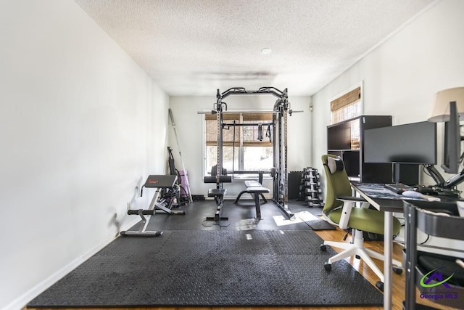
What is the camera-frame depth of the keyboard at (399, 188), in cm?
178.0
